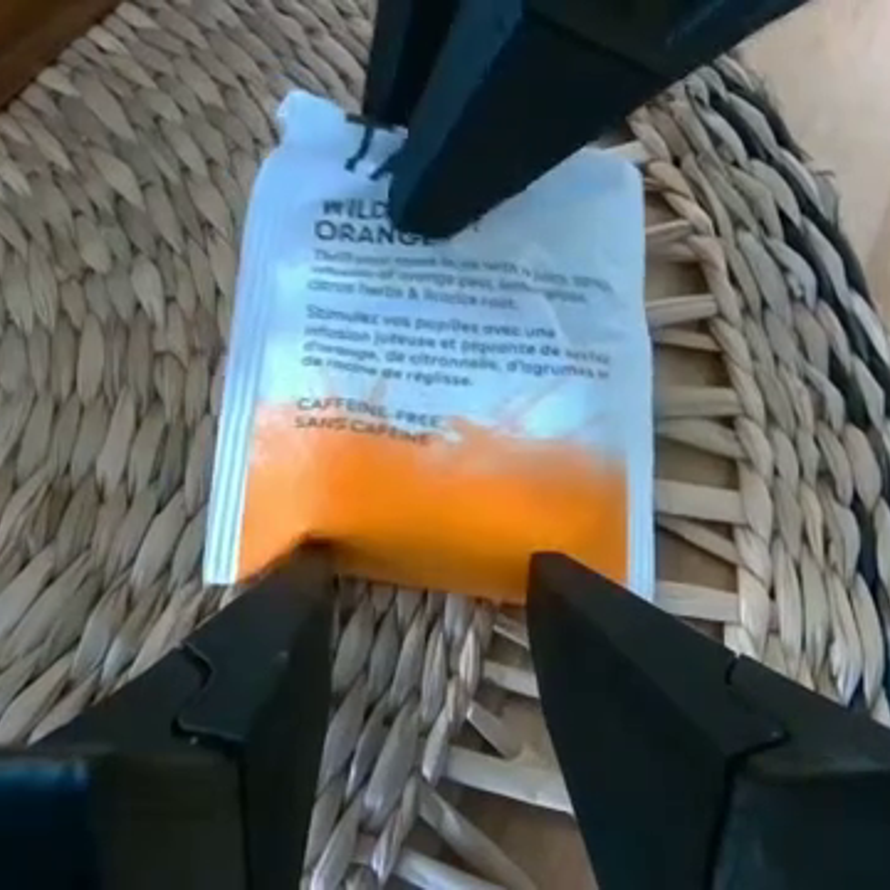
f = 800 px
depth of the white-and-orange tea sachet:
4.6 inches
the white-and-orange tea sachet vert. offset from the tool axis, wrist cam:
up by 1.2 inches
